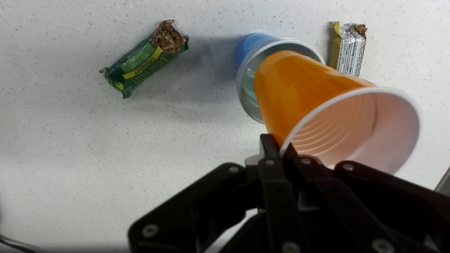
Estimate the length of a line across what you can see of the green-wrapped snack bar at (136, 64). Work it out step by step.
Real span ≈ 12.0 cm
Opposite edges: (112, 85), (178, 31)
Apparent span = sqrt((178 - 112)^2 + (85 - 31)^2) = 85 px
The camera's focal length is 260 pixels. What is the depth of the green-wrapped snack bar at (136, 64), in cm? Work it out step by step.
Depth = focal length * real span / apparent span = 260 * 12.0 / 85 = 36.7 cm
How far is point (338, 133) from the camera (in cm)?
21.6
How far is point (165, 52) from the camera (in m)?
0.337
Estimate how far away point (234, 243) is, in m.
0.084
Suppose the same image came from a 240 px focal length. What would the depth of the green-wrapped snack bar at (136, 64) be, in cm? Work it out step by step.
Depth = focal length * real span / apparent span = 240 * 12.0 / 85 = 33.9 cm
